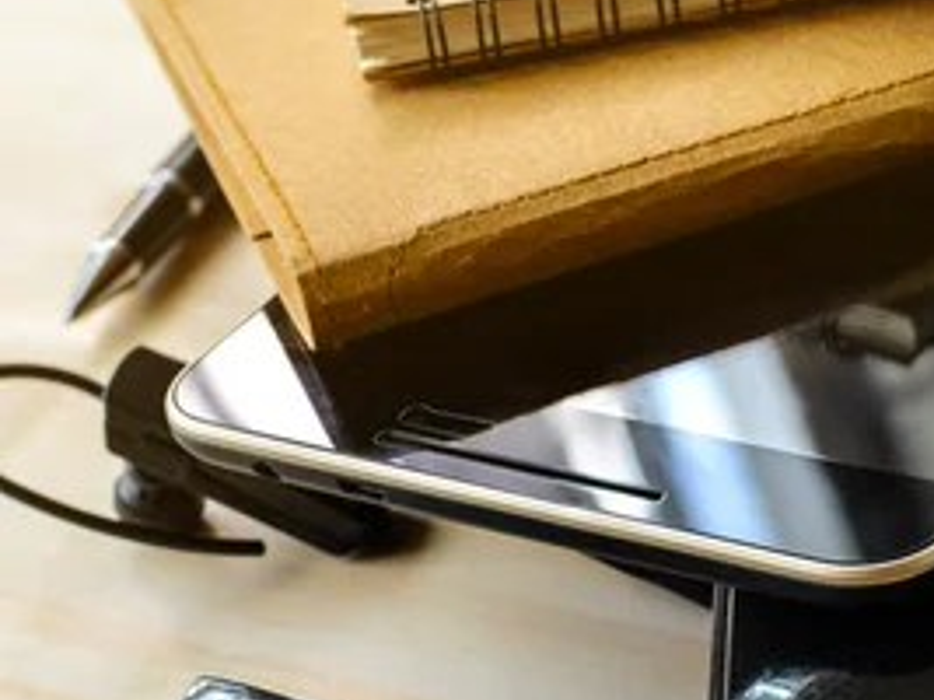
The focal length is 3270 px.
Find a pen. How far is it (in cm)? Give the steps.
Position in the image: (148, 225)
Opposite edges: (68, 320), (204, 159)
Span in the image = √((204 − 68)² + (320 − 159)²) = 211 px
Actual span ≈ 3.9 cm
Depth = focal length × actual span / span in the image = 3270 × 3.9 / 211 = 60.4 cm
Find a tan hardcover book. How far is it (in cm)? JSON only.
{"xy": [529, 124], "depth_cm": 51.3}
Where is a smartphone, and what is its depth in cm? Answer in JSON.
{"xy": [722, 425], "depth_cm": 47.7}
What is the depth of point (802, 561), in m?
0.45
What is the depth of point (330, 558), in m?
0.54
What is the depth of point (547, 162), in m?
0.50
